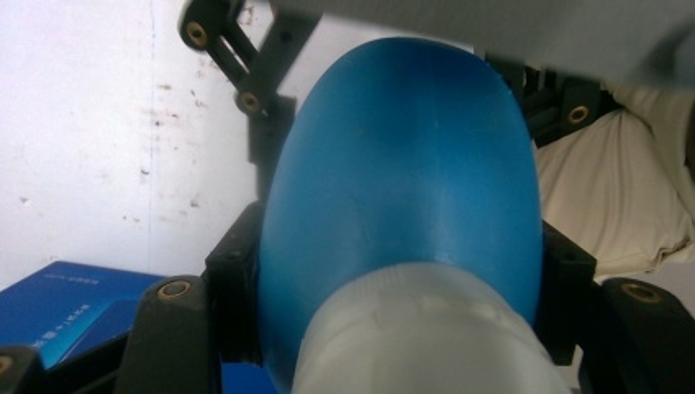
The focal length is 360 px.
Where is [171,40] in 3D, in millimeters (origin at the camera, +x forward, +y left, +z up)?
(288, 144, 128)

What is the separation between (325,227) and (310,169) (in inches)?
0.47

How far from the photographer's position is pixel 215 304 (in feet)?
0.240

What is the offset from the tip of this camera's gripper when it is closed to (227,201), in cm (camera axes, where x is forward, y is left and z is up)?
(21.7, 12.2, 0.4)

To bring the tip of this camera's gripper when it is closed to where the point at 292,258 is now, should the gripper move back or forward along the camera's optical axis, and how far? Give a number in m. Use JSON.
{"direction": "back", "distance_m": 0.044}

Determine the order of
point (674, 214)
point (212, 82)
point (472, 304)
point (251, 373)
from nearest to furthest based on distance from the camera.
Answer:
point (472, 304) < point (251, 373) < point (212, 82) < point (674, 214)

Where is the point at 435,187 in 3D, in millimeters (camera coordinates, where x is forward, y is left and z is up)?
(65, -16, 2)

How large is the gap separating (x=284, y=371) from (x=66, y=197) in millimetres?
354

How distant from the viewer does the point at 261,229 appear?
0.087m

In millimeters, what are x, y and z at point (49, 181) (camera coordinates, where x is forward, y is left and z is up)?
(320, 270, 15)

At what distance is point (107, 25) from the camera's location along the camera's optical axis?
284 millimetres

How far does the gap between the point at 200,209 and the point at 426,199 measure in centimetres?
30.8

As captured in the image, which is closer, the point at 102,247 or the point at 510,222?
the point at 510,222

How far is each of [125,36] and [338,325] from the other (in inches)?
13.01

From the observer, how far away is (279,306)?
72 mm

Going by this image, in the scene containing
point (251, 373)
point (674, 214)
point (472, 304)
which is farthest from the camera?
point (674, 214)

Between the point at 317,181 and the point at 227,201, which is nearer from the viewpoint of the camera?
the point at 317,181

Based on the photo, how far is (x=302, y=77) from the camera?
0.983 feet

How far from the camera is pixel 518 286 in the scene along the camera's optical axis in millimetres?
69

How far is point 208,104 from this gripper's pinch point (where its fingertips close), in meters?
0.246

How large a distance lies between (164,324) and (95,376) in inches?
0.64

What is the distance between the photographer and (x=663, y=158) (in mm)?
323

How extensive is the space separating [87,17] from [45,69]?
0.058 m

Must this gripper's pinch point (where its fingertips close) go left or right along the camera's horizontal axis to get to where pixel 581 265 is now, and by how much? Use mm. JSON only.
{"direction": "right", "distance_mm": 37}

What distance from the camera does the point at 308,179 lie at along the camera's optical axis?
70 millimetres

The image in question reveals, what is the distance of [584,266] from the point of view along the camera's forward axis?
0.232 feet

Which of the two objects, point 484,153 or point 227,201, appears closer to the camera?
point 484,153
